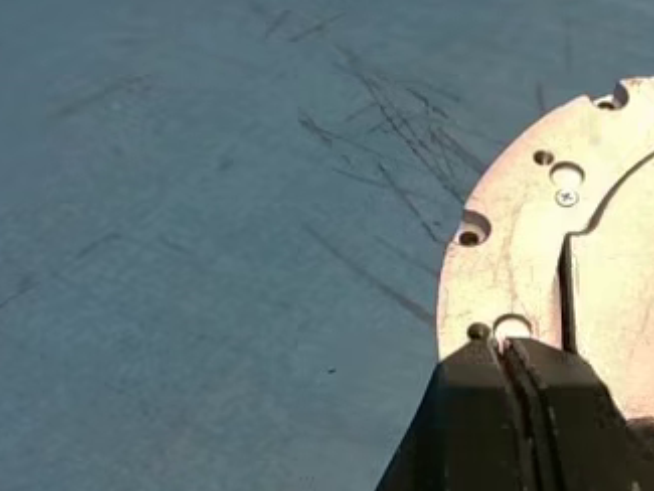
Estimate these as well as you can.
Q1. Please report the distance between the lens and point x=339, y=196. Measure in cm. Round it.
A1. 19

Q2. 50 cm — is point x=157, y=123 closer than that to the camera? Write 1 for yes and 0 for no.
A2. 1

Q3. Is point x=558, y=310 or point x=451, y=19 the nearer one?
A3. point x=558, y=310

